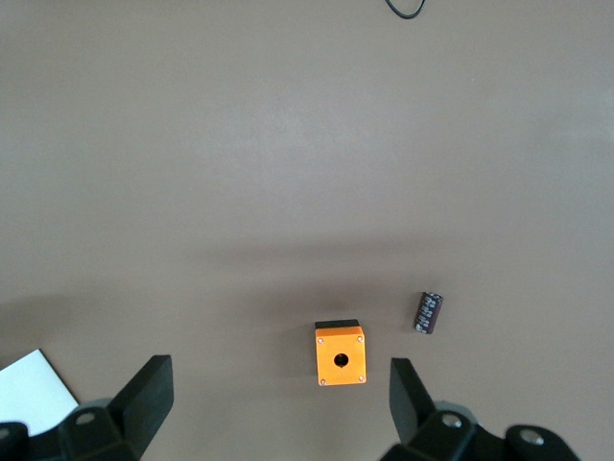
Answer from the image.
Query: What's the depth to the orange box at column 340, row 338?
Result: Somewhere near 55.1 cm.
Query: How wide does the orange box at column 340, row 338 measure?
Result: 7.2 cm wide.
